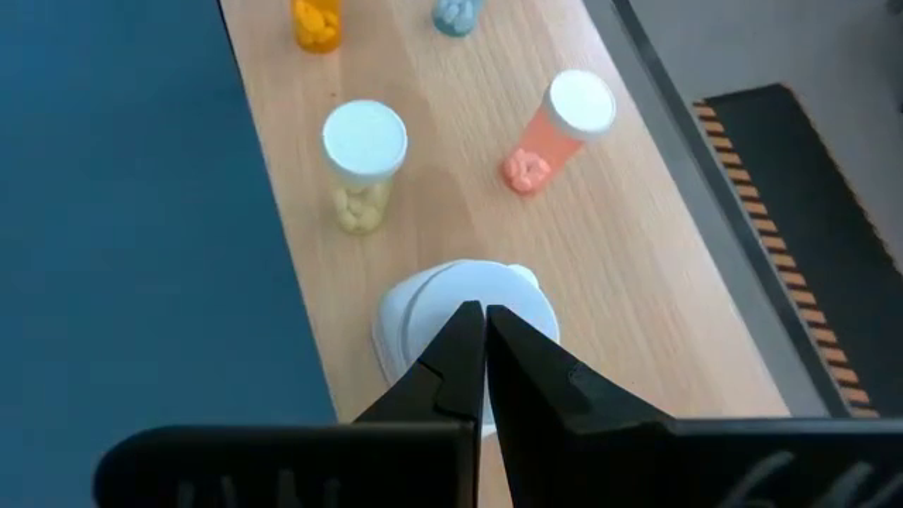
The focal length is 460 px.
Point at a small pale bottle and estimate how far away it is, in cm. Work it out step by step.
Location: (364, 134)
Opposite edges: (333, 170), (402, 161)
Size in pixels = √((402 − 333)² + (170 − 161)²) = 70 px
Real size ≈ 2.1 cm
Depth = focal length × real size / size in pixels = 460 × 2.1 / 70 = 13.8 cm
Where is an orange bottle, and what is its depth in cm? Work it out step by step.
Location: (320, 23)
Opposite edges: (294, 26), (340, 26)
Size in pixels = 340 − 294 = 46 px
Real size ≈ 2.1 cm
Depth = focal length × real size / size in pixels = 460 × 2.1 / 46 = 21.0 cm
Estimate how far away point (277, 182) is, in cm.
19.5
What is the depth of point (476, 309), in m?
0.101
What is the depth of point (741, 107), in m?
1.739
